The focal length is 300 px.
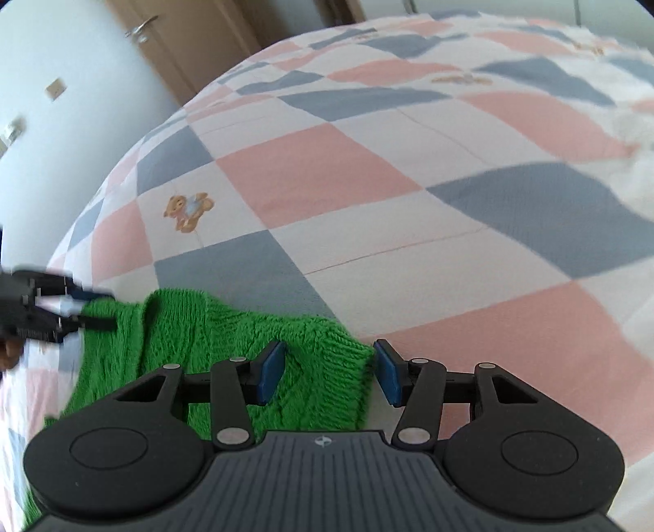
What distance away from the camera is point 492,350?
0.459 ft

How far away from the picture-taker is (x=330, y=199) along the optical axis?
24.8 centimetres

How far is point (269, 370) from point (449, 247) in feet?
0.453

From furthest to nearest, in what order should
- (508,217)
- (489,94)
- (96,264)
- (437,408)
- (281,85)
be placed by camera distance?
(281,85), (96,264), (489,94), (508,217), (437,408)

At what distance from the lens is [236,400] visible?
72 mm

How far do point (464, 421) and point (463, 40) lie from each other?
556 mm

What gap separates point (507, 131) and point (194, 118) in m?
0.439

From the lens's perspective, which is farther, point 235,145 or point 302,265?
point 235,145

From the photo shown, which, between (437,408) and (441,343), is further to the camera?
(441,343)

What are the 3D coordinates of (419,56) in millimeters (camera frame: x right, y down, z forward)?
(150, -356, 377)

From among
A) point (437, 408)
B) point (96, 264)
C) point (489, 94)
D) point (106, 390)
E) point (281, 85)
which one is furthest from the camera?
point (281, 85)

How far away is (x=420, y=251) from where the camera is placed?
0.191 meters

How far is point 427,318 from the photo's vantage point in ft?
0.540

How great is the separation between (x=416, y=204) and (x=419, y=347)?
110 mm

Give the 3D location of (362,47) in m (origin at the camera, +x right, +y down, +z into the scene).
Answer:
(0.070, -0.442, 0.458)

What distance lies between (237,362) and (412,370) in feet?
0.196

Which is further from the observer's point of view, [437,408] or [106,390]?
[106,390]

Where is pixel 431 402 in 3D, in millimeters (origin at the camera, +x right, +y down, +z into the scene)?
(27, 32, 71)

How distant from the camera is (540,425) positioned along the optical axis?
0.168 ft

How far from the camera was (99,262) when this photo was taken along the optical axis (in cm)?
34.0

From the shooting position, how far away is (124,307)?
248mm

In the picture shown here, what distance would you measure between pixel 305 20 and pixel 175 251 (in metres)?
3.097

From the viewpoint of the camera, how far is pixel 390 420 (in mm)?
126
